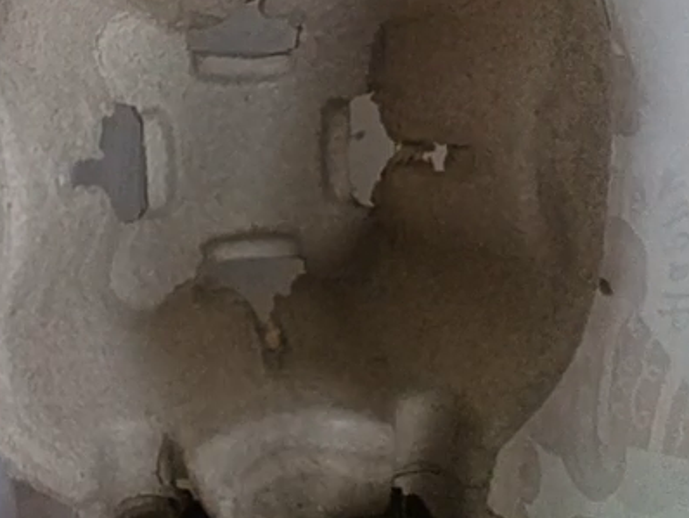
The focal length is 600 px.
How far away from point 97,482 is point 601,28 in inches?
4.20

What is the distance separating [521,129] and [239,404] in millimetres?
62

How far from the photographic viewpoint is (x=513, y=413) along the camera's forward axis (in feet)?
0.31

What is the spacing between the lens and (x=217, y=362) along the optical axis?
9.7 cm

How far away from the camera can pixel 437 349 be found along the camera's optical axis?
10.3cm

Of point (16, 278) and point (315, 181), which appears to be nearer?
point (16, 278)

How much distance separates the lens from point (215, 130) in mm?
103

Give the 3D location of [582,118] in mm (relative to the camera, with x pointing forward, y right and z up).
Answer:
(87, 38, 21)

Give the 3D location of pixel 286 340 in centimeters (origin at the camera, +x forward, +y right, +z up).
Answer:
(10.2, -1.0, -1.4)

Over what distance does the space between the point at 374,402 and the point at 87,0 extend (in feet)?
0.25

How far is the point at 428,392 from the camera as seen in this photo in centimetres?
9.8

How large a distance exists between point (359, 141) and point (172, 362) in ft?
0.17

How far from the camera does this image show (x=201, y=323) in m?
0.10

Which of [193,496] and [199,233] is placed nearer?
[193,496]

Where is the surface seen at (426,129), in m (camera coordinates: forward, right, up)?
(0.102, 0.015, 0.023)

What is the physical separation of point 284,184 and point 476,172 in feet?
0.12

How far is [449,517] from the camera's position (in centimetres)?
9.7

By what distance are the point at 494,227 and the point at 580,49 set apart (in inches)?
1.30

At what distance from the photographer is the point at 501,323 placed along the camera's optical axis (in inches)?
3.93

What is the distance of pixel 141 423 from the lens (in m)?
0.09

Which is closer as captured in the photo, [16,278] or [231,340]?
[16,278]
